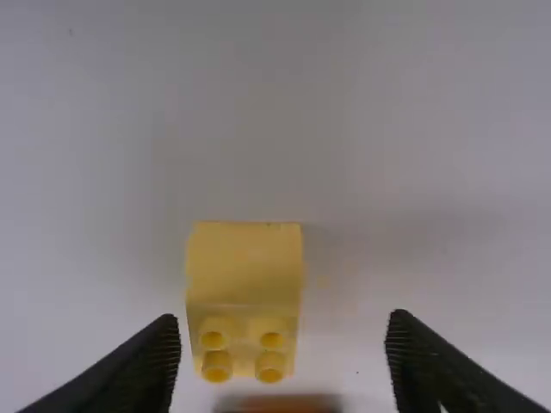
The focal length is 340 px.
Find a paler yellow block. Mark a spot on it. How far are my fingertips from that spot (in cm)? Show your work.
Where the fingertips would meet: at (284, 331), depth ≈ 9.5 cm
Paler yellow block: at (244, 266), depth ≈ 9.1 cm
Forward = object depth − fingertip depth = 9.1 − 9.5 = -0.4 cm
Right of the fingertips ≈ -1.1 cm
Down from the fingertips ≈ -1.9 cm
Distance = √(forward² + right² + down²) = √((-0.4)² + (-1.1)² + (-1.9)²) = 2.2 cm
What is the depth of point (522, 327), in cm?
13.3
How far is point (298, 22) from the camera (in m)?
0.076
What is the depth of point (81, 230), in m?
0.102
